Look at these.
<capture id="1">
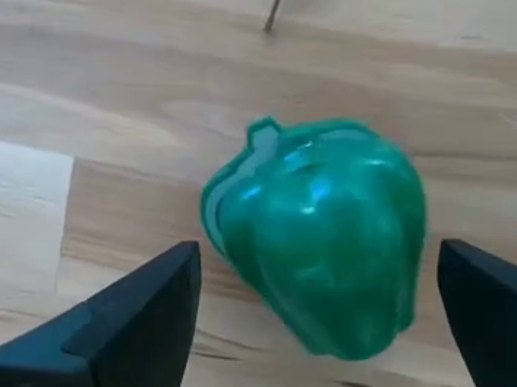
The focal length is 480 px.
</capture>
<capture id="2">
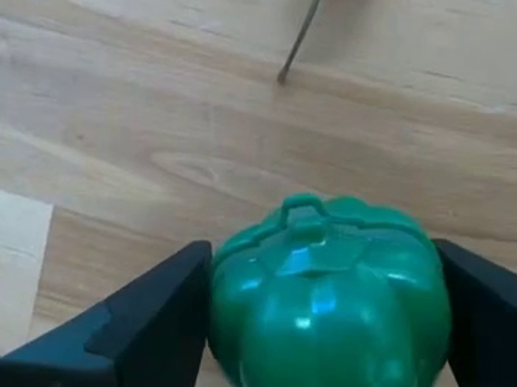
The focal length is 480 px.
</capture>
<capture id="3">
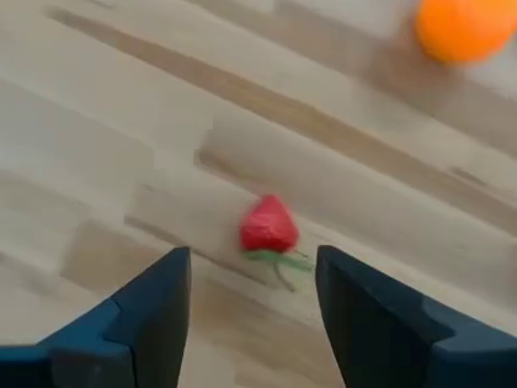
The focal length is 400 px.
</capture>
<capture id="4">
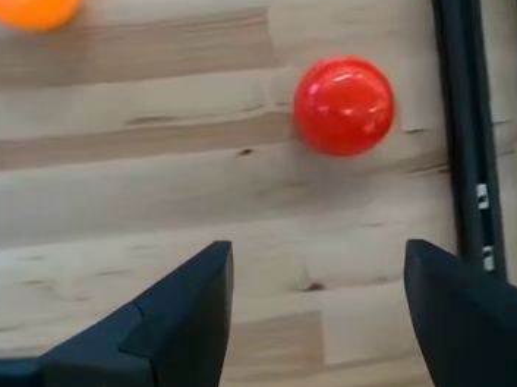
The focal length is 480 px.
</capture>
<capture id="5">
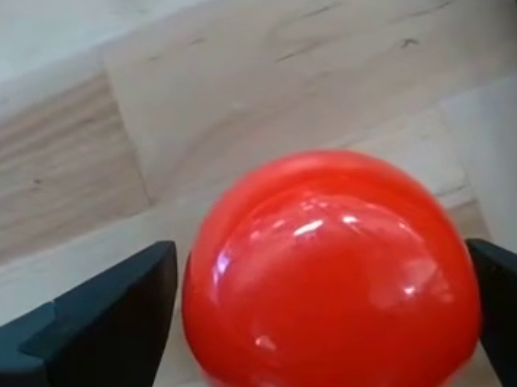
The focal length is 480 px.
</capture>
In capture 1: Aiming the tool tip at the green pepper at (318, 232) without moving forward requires 0.3 cm left and 1.4 cm up.
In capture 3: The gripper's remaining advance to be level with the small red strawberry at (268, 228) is 10.2 cm.
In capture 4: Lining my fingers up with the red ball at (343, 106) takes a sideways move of 2.3 cm right.
